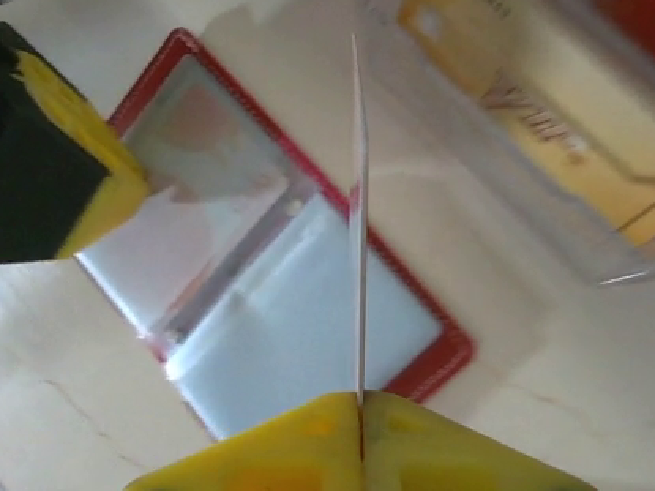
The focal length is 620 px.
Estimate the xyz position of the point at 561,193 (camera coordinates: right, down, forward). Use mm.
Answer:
(64, -14, 167)

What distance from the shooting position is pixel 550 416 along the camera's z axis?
0.642 feet

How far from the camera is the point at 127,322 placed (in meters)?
0.26

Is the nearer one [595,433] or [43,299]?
[595,433]

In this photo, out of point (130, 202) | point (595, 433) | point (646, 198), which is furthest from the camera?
point (130, 202)

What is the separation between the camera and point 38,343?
0.923ft

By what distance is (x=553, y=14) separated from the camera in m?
0.14

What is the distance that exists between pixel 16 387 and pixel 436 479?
26.9cm

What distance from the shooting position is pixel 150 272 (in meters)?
0.24

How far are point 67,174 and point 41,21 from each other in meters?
0.11

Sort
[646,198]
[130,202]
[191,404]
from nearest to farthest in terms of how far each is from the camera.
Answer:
[646,198]
[130,202]
[191,404]

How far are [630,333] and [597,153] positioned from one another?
0.213 ft

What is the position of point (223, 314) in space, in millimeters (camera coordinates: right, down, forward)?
(-38, 25, 229)

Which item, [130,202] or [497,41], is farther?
[130,202]

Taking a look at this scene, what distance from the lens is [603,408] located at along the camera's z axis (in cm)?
18.9

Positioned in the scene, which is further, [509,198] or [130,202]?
[130,202]

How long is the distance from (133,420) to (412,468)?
218 millimetres

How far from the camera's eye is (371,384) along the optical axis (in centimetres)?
21.0

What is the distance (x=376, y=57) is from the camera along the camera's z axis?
20.4 centimetres

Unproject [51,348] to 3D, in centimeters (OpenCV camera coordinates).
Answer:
(-12.0, 4.4, 27.8)

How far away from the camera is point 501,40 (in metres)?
0.15

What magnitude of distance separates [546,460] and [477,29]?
0.441ft

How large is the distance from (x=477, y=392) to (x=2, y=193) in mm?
156
